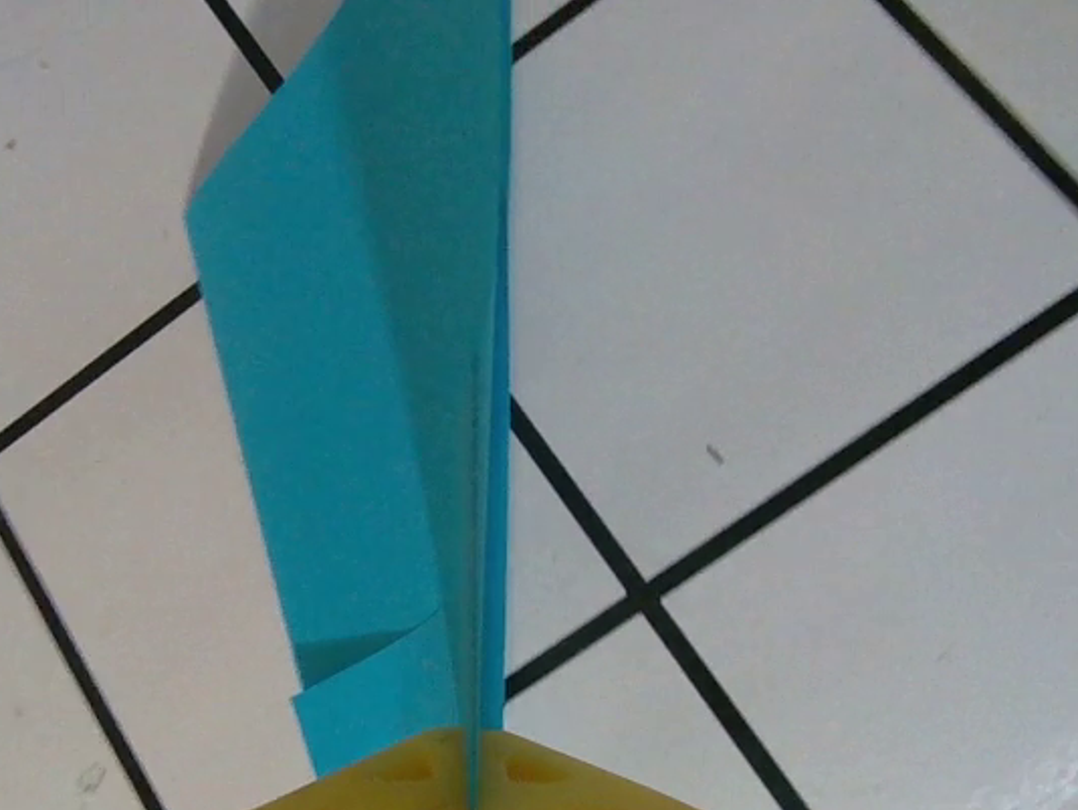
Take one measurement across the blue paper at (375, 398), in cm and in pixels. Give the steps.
Real span: about 5.5 cm
Edges: (232, 397), (506, 399)
Span in pixels = sqrt((506 - 232)^2 + (399 - 397)^2) = 274 px
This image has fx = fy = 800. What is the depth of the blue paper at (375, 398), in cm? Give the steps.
Depth = focal length * real span / span in pixels = 800 * 5.5 / 274 = 16.1 cm
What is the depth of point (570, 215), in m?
0.151
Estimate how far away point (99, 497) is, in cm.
16.3
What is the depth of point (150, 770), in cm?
15.4
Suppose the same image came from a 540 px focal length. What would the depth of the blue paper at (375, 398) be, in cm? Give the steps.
Depth = focal length * real span / span in pixels = 540 * 5.5 / 274 = 10.8 cm
